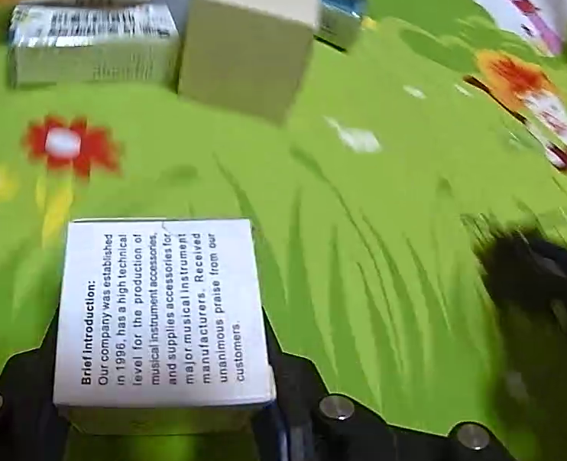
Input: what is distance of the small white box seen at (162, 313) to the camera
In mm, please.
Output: 87 millimeters
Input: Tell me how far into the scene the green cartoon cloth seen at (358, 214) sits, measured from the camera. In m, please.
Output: 0.182 meters
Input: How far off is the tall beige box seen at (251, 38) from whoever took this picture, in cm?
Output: 17.1 centimeters
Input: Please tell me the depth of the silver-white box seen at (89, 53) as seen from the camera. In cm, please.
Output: 17.1 centimeters
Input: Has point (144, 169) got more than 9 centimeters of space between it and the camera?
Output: yes
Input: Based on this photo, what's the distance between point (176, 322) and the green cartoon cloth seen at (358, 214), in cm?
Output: 11.0 centimeters
